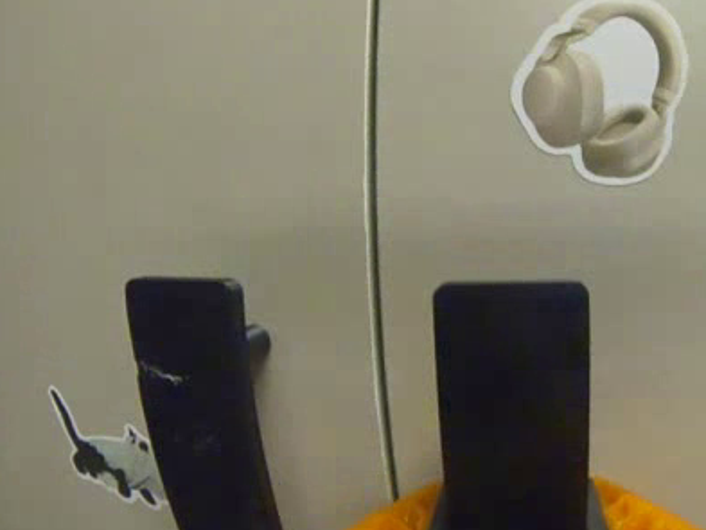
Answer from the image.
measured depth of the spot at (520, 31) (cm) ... 13.1
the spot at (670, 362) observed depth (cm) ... 13.1
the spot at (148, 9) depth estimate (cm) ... 16.3
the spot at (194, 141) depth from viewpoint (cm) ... 16.1
